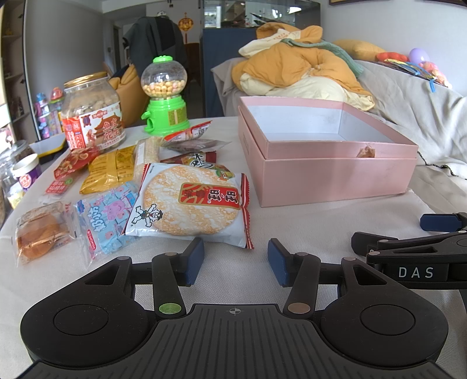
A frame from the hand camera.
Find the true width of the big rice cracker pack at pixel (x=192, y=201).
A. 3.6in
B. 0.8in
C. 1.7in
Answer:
A
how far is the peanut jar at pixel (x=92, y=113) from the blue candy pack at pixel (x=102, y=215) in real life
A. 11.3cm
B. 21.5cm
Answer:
B
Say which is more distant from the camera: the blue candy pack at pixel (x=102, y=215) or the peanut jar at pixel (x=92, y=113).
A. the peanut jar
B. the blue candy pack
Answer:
A
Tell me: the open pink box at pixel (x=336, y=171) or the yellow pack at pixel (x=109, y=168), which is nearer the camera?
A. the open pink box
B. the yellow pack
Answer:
A
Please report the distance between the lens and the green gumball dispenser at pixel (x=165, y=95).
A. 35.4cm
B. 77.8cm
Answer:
A
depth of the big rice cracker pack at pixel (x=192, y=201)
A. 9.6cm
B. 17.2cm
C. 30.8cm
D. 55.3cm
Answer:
B
